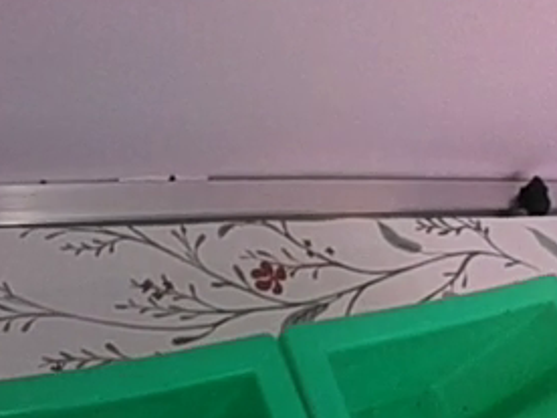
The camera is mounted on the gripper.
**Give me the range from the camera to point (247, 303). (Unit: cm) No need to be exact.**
28

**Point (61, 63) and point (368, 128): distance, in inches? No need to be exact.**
6

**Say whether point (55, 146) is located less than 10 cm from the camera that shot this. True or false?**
False.

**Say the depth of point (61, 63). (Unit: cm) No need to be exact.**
24

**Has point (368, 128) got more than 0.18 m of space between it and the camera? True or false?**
True.

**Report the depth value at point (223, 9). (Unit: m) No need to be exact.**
0.25

